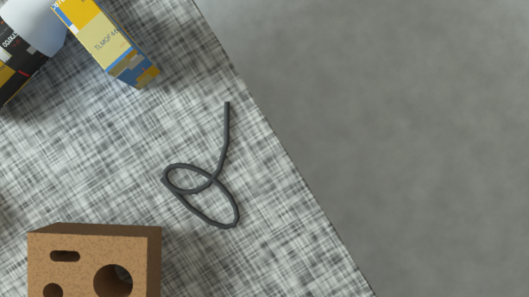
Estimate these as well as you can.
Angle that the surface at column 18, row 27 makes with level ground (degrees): 14 degrees
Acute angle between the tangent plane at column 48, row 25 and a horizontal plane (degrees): 54 degrees
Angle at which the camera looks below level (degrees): 88 degrees
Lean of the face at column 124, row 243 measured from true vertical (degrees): 90 degrees
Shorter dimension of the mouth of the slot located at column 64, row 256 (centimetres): 1.1 centimetres
